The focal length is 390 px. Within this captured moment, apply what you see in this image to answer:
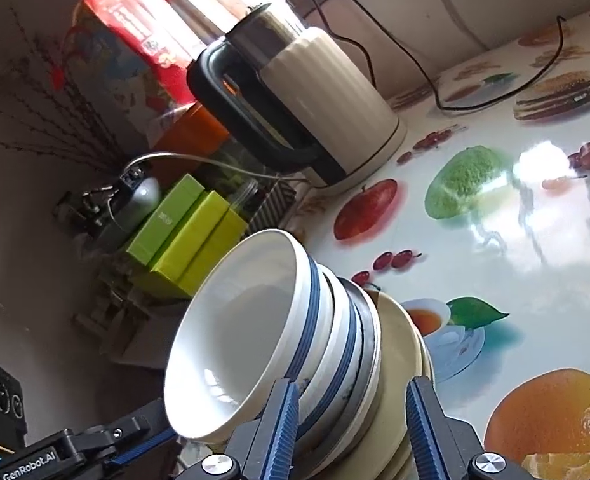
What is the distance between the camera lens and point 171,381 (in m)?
0.20

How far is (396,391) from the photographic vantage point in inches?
7.05

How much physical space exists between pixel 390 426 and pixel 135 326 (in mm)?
852

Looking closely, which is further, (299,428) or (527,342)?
(527,342)

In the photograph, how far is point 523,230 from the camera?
8.64 inches

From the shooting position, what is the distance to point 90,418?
92.4 cm

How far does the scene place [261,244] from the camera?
21.0 centimetres

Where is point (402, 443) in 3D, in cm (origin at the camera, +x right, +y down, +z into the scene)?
(4.8, 9.4, 15.8)

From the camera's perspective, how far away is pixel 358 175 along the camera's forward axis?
45.1 centimetres

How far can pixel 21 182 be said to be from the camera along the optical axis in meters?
0.93

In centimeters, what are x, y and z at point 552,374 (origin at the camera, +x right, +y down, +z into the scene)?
(12.0, 6.1, 14.6)

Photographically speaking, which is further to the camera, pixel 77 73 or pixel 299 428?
pixel 77 73

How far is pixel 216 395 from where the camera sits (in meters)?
0.20

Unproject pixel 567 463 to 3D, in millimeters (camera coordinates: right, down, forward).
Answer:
(111, 91, 112)

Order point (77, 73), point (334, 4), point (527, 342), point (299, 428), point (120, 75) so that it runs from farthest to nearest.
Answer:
point (77, 73)
point (120, 75)
point (334, 4)
point (527, 342)
point (299, 428)

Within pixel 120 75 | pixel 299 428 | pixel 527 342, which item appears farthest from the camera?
pixel 120 75

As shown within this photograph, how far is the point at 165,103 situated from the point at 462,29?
490mm

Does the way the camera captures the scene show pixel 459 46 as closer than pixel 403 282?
No

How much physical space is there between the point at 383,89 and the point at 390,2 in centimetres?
15.5

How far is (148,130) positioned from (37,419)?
0.84 meters

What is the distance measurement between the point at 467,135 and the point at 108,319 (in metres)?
1.02

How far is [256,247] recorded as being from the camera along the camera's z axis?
0.704 ft

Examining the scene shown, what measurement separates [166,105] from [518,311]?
0.62 m
